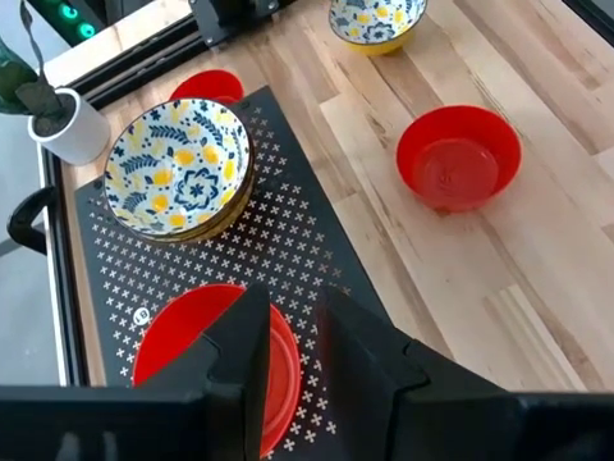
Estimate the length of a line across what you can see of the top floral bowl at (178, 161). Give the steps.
True span: about 11.7 cm
Opposite edges: (112, 210), (241, 122)
Apparent span = sqrt((241 - 112)^2 + (210 - 122)^2) = 156 px
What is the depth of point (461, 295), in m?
0.424
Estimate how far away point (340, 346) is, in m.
0.085
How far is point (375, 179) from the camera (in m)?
0.500
